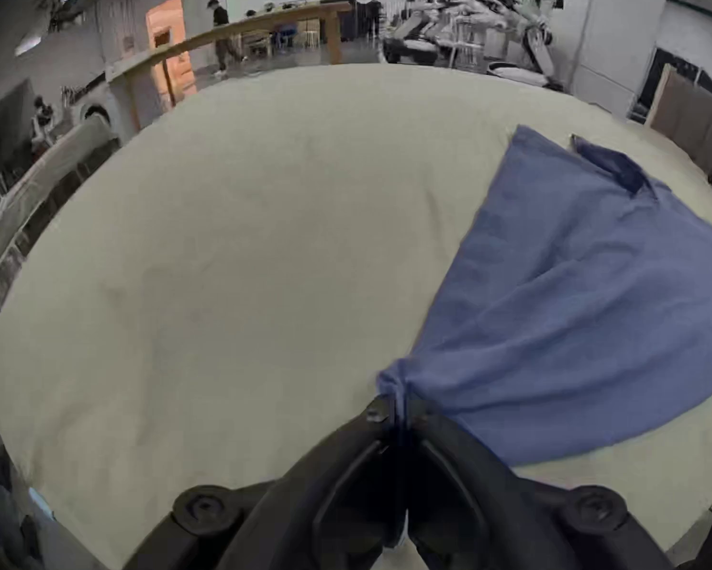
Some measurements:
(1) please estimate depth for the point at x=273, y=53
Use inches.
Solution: The camera is 168.3 in from the point at x=273, y=53.
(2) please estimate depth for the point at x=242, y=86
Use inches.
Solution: The camera is 25.7 in from the point at x=242, y=86.
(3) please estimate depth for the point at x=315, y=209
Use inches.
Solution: The camera is 8.6 in from the point at x=315, y=209.
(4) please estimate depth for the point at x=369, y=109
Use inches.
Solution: The camera is 14.8 in from the point at x=369, y=109.
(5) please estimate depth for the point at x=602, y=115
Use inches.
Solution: The camera is 21.0 in from the point at x=602, y=115.
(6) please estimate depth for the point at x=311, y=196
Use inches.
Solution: The camera is 9.1 in from the point at x=311, y=196.
